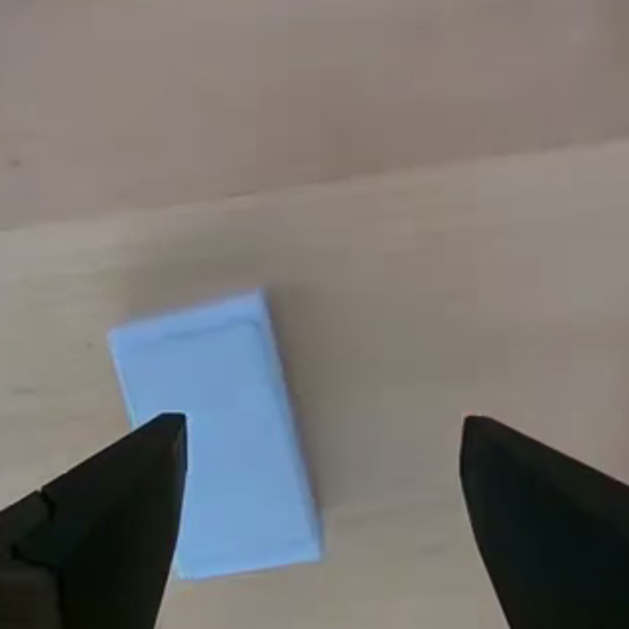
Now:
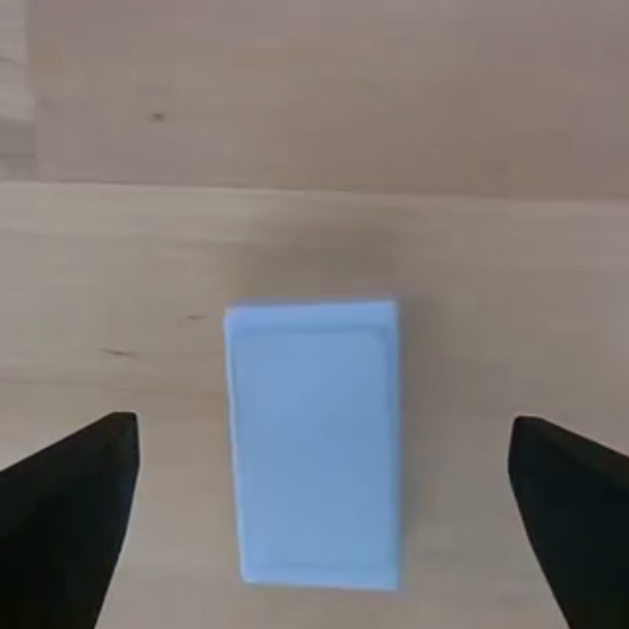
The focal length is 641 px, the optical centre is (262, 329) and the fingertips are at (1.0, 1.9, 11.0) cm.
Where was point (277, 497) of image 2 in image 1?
[193, 497]
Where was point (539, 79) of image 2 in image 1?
[356, 67]
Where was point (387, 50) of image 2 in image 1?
[212, 65]
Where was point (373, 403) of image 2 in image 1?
[259, 391]
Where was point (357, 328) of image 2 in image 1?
[231, 324]
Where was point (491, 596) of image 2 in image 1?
[413, 549]
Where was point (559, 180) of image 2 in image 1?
[393, 155]
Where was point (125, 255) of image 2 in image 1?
[11, 299]
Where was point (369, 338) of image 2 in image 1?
[244, 331]
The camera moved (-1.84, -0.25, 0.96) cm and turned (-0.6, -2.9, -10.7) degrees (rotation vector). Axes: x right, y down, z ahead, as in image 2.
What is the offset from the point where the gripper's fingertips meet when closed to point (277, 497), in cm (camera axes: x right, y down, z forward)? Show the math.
Same point in image 1: (193, 497)
Lens distortion: small
With the camera's turn undone = (193, 497) rotated by (0.6, 2.9, 10.7) degrees = (197, 476)
Disparity in x = 197 - 277 = -80 px
Pixels from centre = 197 - 262 = -65 px
Depth = (focal length * move right - pixels from centre * move ahead) / disparity = (641 * (-1.84) - (-65) * 0.96) / (-80) = (-1179.44 - (-62.4)) / (-80) = -1117.04 / (-80) = 14.0 cm
Right of the camera = (x - centre x) * depth / focal length = (277 - 262) * 14.0 / 641 = 0.3 cm
Down from the camera = (y - centre y) * depth / focal length = (497 - 329) * 14.0 / 641 = 3.7 cm
Offset = (right, down, depth) - fingertips = (0.3, 3.7, 14.0) - (1.0, 1.9, 11.0) = (-0.7, 1.8, 3.0) cm
Between the fingers? no
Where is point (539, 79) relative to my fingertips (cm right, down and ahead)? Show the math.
Same point in image 1: (356, 67)
Lens distortion: small
With the camera's turn undone = (356, 67) rotated by (0.6, 2.9, 10.7) degrees = (438, 82)
Disparity in x = 438 - 539 = -101 px
Pixels from centre = 438 - 262 = 176 px
Depth = (focal length * move right - pixels from centre * move ahead) / disparity = (641 * (-1.84) - 176 * 0.96) / (-101) = (-1179.44 - 168.96) / (-101) = -1348.4 / (-101) = 13.4 cm
Right of the camera = (x - centre x) * depth / focal length = (539 - 262) * 13.4 / 641 = 5.8 cm
Down from the camera = (y - centre y) * depth / focal length = (79 - 329) * 13.4 / 641 = -5.2 cm
Offset = (right, down, depth) - fingertips = (5.8, -5.2, 13.4) - (1.0, 1.9, 11.0) = (4.8, -7.1, 2.4) cm
Between the fingers? no
